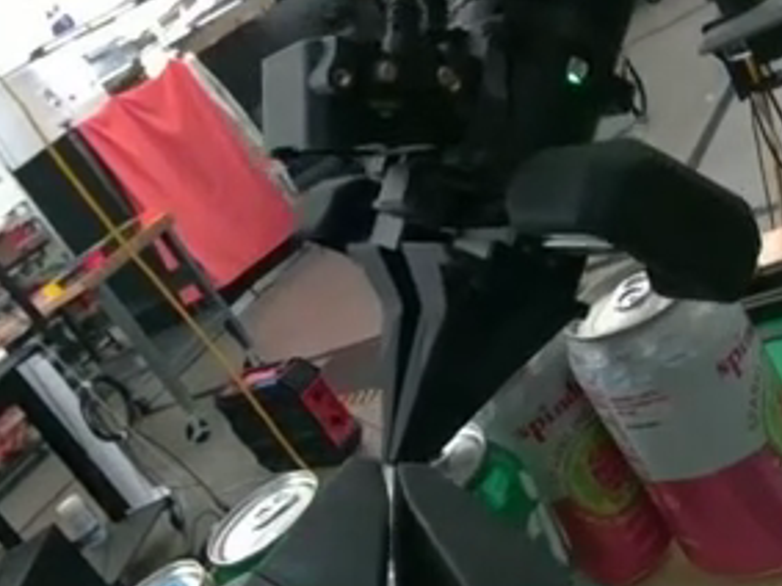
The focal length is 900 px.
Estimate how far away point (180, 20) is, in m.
4.972
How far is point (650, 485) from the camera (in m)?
0.328
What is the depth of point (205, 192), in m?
5.163
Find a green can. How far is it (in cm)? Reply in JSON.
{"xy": [247, 529], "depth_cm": 35.8}
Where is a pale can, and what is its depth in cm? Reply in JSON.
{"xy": [670, 360], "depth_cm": 30.4}
